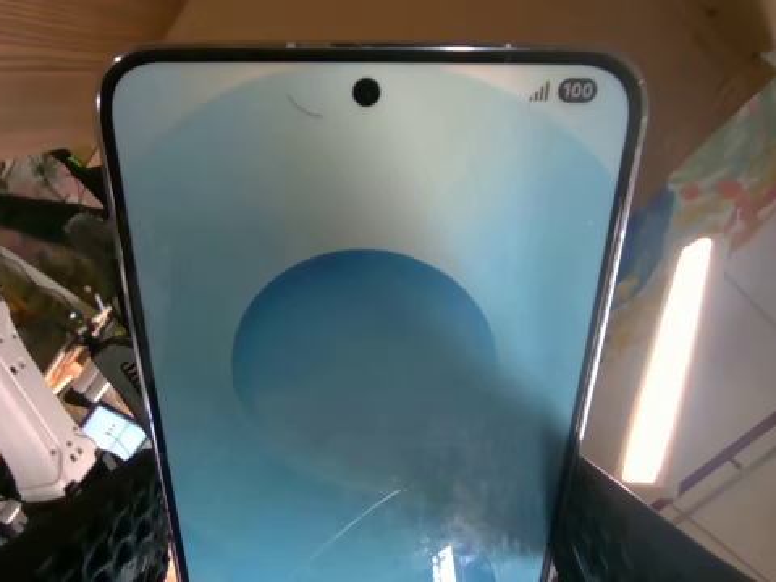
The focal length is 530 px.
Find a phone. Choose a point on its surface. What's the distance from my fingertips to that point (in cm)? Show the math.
Where the fingertips would meet: pixel (357, 477), depth ~ 9.5 cm
Phone: pixel (371, 193), depth ~ 7.3 cm
Forward = object depth - fingertip depth = 7.3 - 9.5 = -2.2 cm
Right of the fingertips ~ 0.2 cm
Down from the fingertips ~ -4.7 cm
Total distance = sqrt(forward**2 + right**2 + down**2) = sqrt((-2.2)**2 + 0.2**2 + (-4.7)**2) = 5.2 cm
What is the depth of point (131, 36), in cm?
74.1
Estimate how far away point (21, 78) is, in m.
0.591
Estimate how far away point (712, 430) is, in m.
2.506
